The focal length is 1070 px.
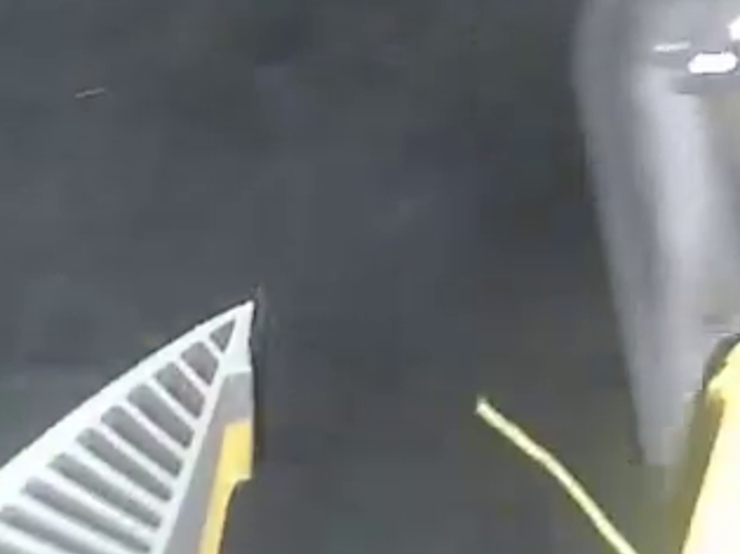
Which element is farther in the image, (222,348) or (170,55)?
(170,55)

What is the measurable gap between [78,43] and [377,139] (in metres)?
0.050

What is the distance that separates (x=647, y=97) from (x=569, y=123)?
20mm

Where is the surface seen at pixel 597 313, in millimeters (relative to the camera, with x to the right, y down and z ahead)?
(40, 6, 190)

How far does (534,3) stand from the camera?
167mm

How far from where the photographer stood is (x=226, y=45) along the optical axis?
169 mm

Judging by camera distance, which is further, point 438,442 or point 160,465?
point 438,442

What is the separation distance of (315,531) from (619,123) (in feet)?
0.320

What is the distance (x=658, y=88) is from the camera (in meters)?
0.156

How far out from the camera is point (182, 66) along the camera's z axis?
6.70 inches

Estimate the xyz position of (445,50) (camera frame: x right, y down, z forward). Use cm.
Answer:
(1.2, -3.7, 17.0)

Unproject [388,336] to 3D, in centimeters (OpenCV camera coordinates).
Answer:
(0.3, 1.1, 19.1)

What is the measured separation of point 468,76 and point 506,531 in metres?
0.090

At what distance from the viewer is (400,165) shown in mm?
178

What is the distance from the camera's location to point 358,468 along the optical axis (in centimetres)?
20.2

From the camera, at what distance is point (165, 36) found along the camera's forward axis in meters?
0.168

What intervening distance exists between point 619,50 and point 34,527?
110 millimetres

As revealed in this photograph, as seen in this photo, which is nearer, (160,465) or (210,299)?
(160,465)

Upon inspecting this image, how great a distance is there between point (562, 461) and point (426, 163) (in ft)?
0.211

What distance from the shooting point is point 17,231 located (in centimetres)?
18.1

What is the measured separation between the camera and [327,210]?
0.594ft
